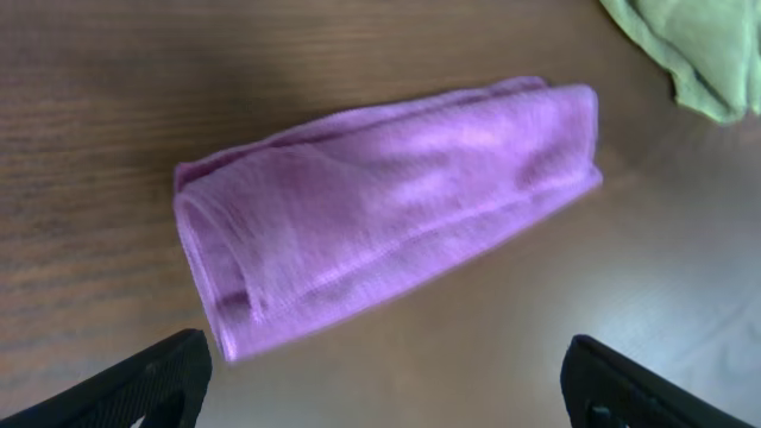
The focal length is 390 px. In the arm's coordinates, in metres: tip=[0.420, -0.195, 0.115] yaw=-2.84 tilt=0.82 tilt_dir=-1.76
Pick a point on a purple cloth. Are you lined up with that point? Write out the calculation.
Purple cloth: at (331, 213)
Going straight down, the gripper lands at: (283, 330)
Error right in the picture ≈ 0.019 m
Error up in the picture ≈ 0.059 m
Picture right, in the arm's axes = (cos(yaw), sin(yaw)) = (cos(-2.84), sin(-2.84)) = (-0.955, -0.297)
Picture up, in the arm's axes = (-sin(yaw), cos(yaw)) = (0.297, -0.955)
Move = error right × picture right + error up × picture up = 0.019 × (-0.955, -0.297) + 0.059 × (0.297, -0.955) = (-0.001, -0.062) m
Goal = tip + move = (0.420, -0.195) + (-0.001, -0.062) = (0.419, -0.257) m
Length of the move = √((-0.001)² + (-0.062)²) = 0.062 m
Lined up (within 0.02 m)? 0.062 ≥ 0.02, so no
